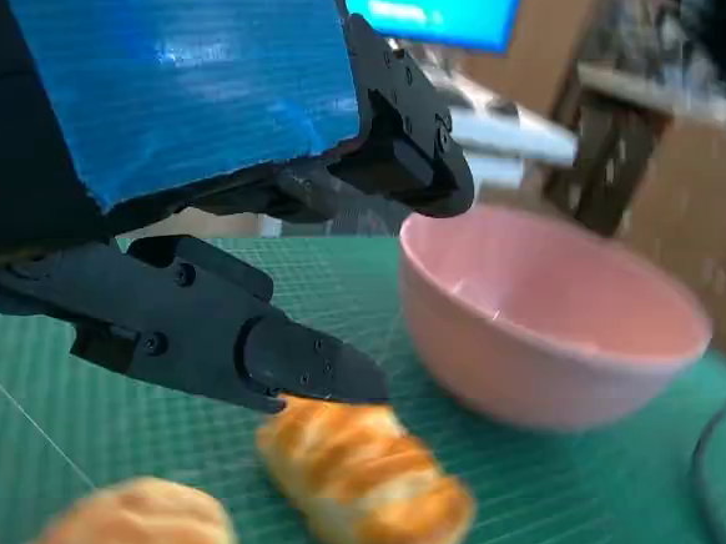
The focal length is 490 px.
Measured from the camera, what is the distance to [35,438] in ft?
0.765

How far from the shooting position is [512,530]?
0.247 metres

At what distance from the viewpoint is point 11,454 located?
0.223 meters

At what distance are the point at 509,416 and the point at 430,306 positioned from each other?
7.9 centimetres

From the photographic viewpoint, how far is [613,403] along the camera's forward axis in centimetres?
25.7

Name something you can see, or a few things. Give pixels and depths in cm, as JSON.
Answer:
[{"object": "bowl", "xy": [542, 317], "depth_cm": 38.1}]

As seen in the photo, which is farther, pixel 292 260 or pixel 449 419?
pixel 292 260

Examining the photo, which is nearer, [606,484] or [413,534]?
[413,534]

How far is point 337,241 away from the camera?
512mm

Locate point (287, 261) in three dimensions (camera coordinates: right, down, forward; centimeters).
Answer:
(-6.8, -0.9, 44.8)

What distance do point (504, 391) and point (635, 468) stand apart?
0.130 m

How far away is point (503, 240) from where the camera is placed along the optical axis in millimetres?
395

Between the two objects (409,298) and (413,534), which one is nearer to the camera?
(413,534)

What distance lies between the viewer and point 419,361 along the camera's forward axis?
359 mm

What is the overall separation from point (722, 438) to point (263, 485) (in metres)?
0.345

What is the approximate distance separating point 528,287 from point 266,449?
251mm

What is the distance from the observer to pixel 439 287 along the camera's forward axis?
25.5 cm

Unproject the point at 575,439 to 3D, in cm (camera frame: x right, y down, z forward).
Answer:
(14.2, 11.2, 32.1)
